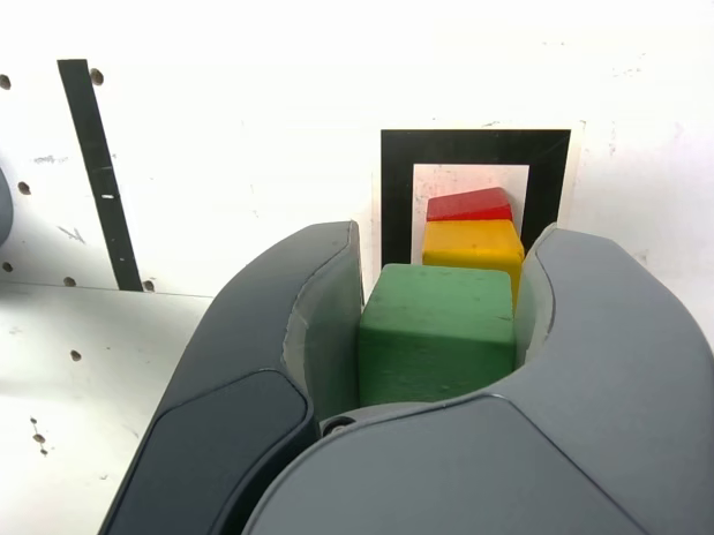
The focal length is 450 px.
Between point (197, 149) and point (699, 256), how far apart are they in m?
0.29

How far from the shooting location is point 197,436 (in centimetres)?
6.6

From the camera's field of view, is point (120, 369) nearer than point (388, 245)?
No

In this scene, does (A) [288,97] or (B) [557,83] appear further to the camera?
(A) [288,97]

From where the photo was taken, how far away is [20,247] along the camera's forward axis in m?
0.32

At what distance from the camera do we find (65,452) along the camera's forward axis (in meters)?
0.41

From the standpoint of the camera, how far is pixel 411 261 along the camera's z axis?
274mm

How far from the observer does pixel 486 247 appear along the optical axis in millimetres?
189

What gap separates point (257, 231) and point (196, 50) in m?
0.11

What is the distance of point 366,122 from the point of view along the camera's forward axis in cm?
24.5

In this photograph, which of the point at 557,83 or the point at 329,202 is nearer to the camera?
the point at 557,83

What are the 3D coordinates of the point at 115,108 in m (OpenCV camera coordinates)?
(-0.145, -0.095, 0.268)

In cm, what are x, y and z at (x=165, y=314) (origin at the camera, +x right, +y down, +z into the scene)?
(-13.7, 3.4, 32.2)

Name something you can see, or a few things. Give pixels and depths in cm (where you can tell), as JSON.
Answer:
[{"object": "red cube", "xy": [470, 203], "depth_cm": 23.1}, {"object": "yellow cube", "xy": [474, 248], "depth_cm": 18.9}, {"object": "green cube", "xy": [435, 332]}]

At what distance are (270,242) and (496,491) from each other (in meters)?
0.25

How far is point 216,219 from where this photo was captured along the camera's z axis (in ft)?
0.93

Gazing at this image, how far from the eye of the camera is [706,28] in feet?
0.66

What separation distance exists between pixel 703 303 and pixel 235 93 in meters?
0.29
